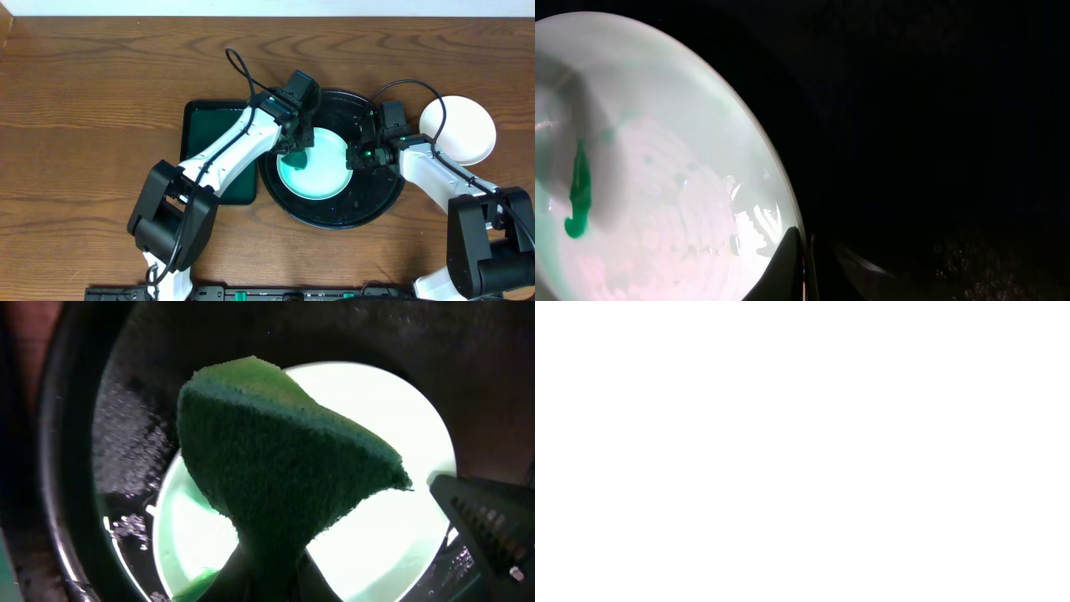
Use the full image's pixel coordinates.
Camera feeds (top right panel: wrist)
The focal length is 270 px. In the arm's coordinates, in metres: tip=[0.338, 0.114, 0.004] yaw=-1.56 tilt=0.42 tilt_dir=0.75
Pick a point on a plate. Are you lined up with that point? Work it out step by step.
Plate: at (660, 151)
Where the gripper would land: (809, 233)
Gap right in the image ≈ -0.071 m
Gap up in the image ≈ 0.030 m
Image right, in the arm's axes = (cos(yaw), sin(yaw)) = (cos(-1.56), sin(-1.56)) = (0.011, -1.000)
Image up, in the arm's axes = (-sin(yaw), cos(yaw)) = (1.000, 0.011)
Move = gap right × image right + gap up × image up = -0.071 × (0.011, -1.000) + 0.030 × (1.000, 0.011) = (0.029, 0.071) m
New position = tip + move = (0.338, 0.114) + (0.029, 0.071) = (0.367, 0.185) m
Distance to move = √(0.029² + 0.071²) = 0.077 m
Lined up (within 0.02 m)? 0.077 ≥ 0.02, so no
